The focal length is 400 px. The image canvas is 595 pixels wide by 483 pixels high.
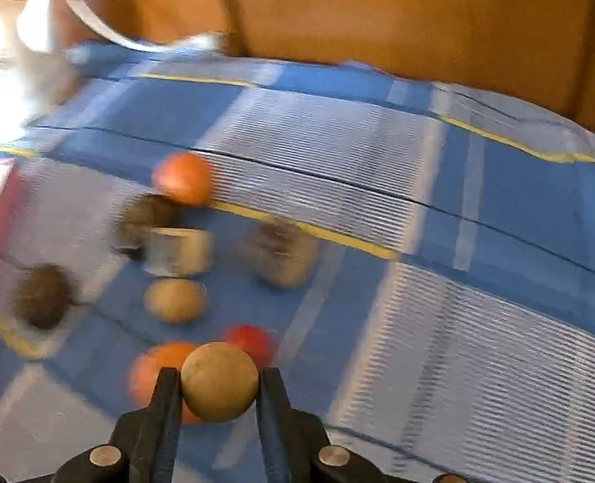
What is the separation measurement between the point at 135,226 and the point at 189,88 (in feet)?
0.695

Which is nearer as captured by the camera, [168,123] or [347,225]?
[347,225]

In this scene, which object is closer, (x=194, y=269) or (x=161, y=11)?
(x=194, y=269)

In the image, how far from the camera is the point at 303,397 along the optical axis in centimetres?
19.4

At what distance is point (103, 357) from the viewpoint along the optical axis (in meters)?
0.208

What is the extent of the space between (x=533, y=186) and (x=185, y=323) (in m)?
0.276

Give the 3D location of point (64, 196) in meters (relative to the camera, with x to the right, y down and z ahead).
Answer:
(-0.195, -0.042, 0.297)

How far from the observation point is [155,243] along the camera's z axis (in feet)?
0.735

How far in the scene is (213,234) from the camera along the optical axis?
0.869 ft

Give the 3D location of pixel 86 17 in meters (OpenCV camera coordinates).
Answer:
(-0.221, -0.260, 0.354)

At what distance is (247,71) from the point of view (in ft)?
1.320

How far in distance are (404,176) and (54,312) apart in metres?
0.258

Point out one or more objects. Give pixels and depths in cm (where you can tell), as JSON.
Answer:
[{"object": "small metal cup", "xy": [177, 250], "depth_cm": 22.2}, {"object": "orange fruit", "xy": [155, 372]}, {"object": "small round tan fruit", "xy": [217, 383], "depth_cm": 10.2}]

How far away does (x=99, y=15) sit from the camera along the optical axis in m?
0.458

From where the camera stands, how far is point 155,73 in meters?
0.421

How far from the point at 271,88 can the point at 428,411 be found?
12.42 inches

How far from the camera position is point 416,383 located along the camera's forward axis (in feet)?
0.641

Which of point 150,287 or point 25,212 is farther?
point 25,212
